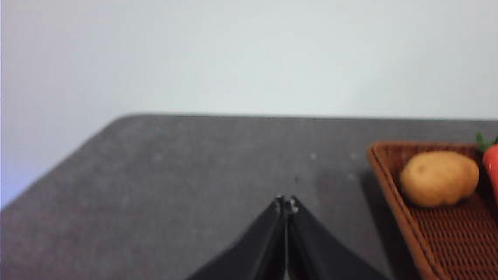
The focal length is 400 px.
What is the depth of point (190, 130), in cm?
71.6
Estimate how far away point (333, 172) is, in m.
0.57
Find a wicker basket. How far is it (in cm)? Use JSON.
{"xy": [459, 244], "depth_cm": 40.4}
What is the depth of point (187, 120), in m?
0.76
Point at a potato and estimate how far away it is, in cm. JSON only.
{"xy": [438, 177], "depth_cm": 43.8}
